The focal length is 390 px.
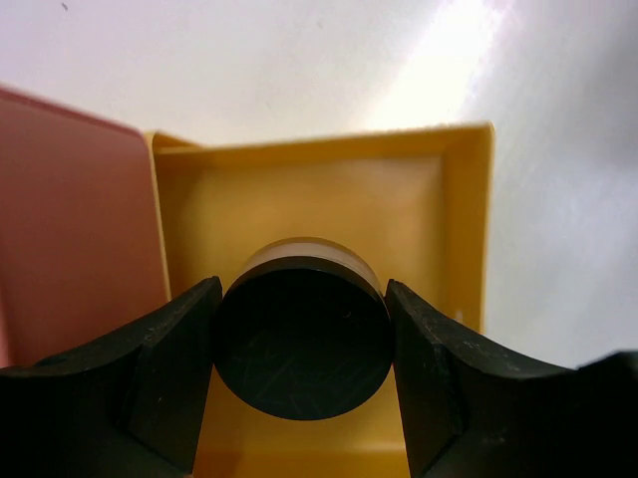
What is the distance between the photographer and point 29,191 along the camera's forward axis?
0.10 metres

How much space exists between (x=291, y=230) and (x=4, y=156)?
0.14 m

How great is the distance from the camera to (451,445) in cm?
7.5

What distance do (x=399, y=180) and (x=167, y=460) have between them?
16.9 centimetres

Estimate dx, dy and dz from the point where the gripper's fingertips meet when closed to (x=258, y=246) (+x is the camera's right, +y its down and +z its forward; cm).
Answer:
(-3.1, -1.4, 7.8)

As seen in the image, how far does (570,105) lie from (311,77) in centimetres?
13.6

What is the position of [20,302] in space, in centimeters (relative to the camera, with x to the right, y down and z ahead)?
(-7.5, 1.5, 9.5)

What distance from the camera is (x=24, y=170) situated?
0.327 feet

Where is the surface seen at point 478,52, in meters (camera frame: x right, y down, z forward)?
(0.081, -0.098, 0.202)

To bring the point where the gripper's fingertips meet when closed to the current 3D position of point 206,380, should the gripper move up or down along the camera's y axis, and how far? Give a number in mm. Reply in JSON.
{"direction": "down", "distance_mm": 27}

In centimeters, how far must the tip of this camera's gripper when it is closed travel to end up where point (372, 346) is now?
4.1

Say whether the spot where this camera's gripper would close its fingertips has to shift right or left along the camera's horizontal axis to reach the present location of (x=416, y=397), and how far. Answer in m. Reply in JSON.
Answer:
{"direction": "right", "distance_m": 0.031}

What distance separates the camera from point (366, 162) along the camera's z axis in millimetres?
216

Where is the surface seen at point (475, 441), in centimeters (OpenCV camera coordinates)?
(2.6, 3.4, 6.5)

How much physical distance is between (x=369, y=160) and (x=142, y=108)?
13.6 centimetres

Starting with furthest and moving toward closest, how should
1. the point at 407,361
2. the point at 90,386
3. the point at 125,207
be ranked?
1. the point at 125,207
2. the point at 407,361
3. the point at 90,386

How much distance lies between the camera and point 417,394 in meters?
0.10

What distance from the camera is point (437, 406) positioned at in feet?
0.28

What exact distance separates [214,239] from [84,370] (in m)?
0.17

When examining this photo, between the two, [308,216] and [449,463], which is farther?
[308,216]

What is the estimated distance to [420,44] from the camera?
205 millimetres

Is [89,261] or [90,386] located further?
[89,261]

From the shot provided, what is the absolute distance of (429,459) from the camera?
90 millimetres

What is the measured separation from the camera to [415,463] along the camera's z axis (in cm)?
10.3

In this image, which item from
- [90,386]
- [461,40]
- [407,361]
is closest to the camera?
[90,386]

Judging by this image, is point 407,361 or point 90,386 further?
point 407,361

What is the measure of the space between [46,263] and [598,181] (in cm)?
24.3
